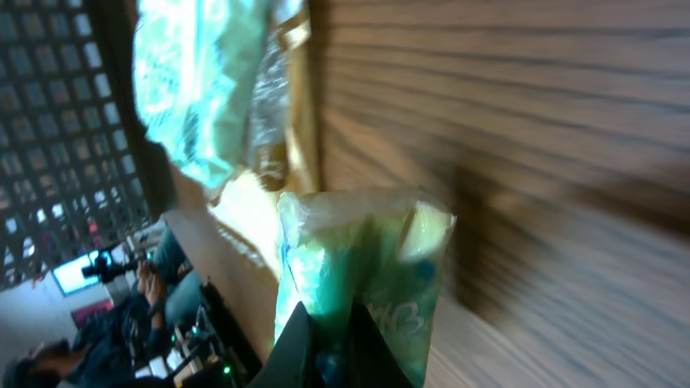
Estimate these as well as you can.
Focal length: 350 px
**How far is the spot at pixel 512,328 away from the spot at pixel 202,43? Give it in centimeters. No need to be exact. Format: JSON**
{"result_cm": 16}

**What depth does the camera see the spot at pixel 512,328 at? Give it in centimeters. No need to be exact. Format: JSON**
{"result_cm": 12}

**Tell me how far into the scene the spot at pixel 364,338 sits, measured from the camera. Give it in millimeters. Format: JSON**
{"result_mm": 71}

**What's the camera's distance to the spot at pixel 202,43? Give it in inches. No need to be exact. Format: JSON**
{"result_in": 6}

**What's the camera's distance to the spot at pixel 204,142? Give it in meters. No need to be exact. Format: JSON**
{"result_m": 0.17}

